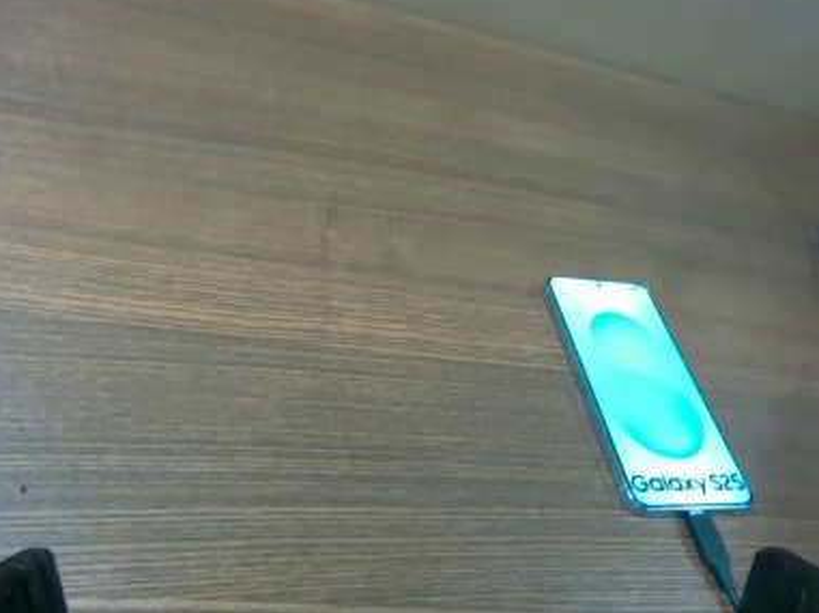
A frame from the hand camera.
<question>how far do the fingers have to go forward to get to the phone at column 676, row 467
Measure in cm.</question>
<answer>19.8 cm.</answer>
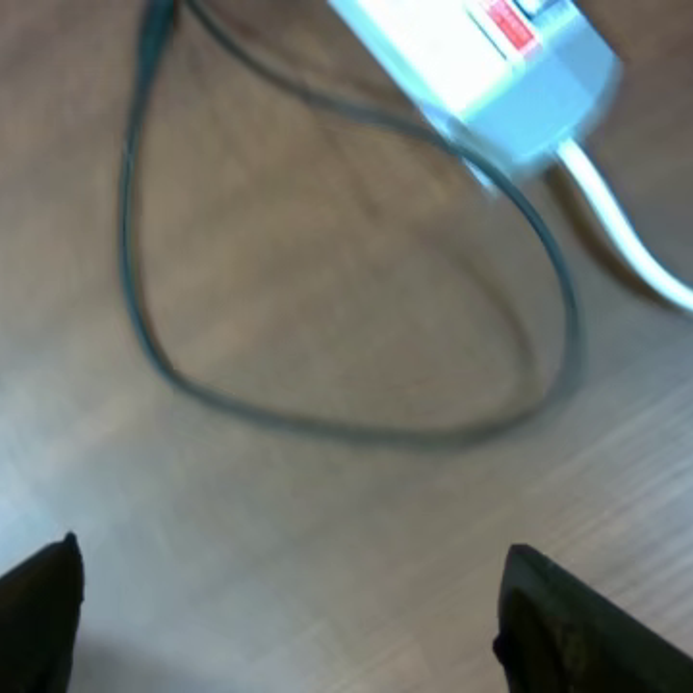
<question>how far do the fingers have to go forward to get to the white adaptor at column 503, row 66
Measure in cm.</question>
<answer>17.9 cm.</answer>
